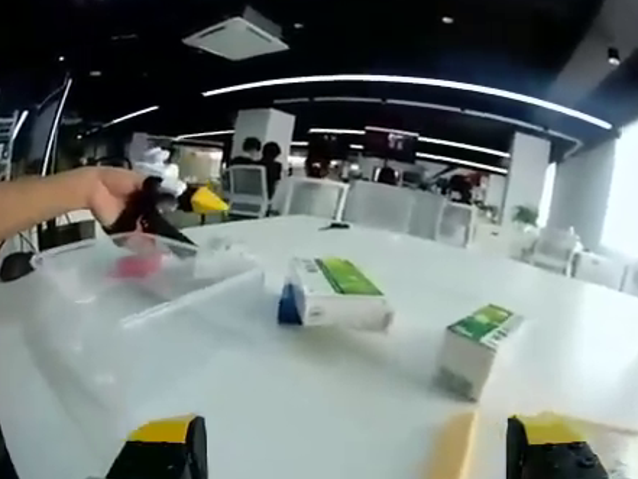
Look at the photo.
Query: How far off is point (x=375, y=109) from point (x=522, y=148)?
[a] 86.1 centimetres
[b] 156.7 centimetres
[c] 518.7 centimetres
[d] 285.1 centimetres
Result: [d] 285.1 centimetres
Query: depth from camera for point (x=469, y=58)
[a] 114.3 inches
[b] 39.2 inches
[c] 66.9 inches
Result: [a] 114.3 inches
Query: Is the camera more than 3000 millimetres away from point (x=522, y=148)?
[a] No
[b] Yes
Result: [b] Yes
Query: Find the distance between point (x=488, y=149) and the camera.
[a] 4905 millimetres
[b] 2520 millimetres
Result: [a] 4905 millimetres
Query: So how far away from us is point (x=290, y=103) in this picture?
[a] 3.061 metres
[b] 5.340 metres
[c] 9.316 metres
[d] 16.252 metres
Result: [b] 5.340 metres
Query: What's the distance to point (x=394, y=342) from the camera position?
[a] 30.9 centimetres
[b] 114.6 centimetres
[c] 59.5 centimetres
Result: [a] 30.9 centimetres
